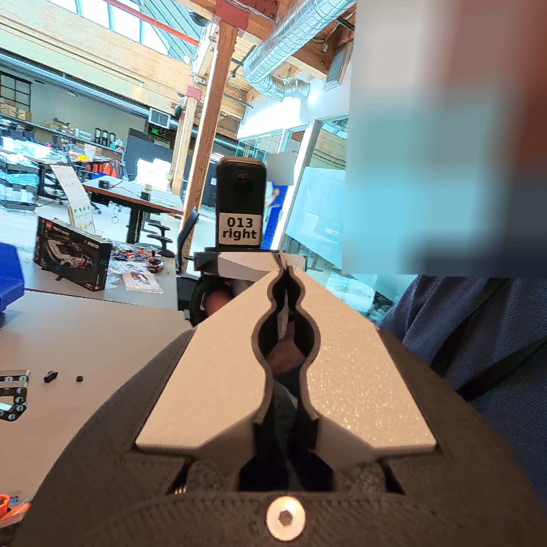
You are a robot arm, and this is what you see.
1. What's the camera depth reading for the spot at (37, 382)? Tell me briefly.
372 millimeters or so.
2. Calculate the distance from the spot at (168, 303) to the spot at (204, 354). Tell me briefly.
1794 millimeters
3. Compare the depth of the spot at (204, 354) and the spot at (78, 17); which is closer to the camera? Tell me briefly.
That's the spot at (204, 354).
4. Let me know the depth of the spot at (480, 422). Tell me briefly.
Approximately 64 millimeters.
5. Assess if the spot at (404, 467) is at a larger distance from the camera than the spot at (62, 327). (yes/no)
No
